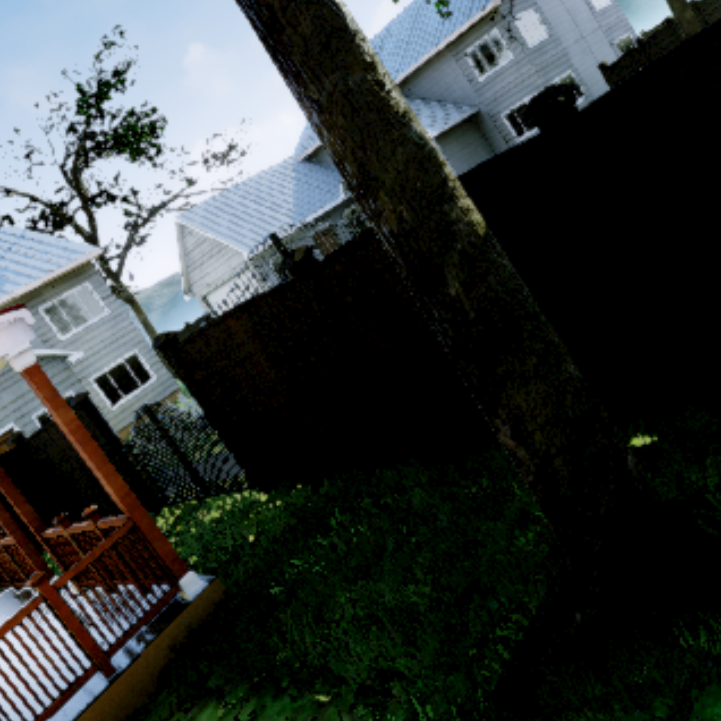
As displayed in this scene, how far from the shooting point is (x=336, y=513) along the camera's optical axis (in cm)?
769

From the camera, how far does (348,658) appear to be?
5245mm

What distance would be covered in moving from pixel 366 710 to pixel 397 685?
281 millimetres

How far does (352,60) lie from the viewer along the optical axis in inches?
131

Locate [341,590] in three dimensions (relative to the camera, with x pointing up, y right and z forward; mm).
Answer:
(-1810, -101, 6318)

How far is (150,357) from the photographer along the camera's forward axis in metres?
28.5

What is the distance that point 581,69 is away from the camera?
29.0 meters

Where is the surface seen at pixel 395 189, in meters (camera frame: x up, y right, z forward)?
(0.84, 0.18, 3.39)

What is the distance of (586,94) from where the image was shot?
94.4 ft

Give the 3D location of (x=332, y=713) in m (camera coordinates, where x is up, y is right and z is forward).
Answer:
(-2.16, -0.13, 5.00)

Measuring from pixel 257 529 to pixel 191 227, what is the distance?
1034 inches

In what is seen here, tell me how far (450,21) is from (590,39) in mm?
6809

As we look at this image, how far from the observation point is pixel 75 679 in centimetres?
677

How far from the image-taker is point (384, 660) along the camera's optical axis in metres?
5.01

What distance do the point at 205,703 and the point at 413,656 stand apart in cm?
215

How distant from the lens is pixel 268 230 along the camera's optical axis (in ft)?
108
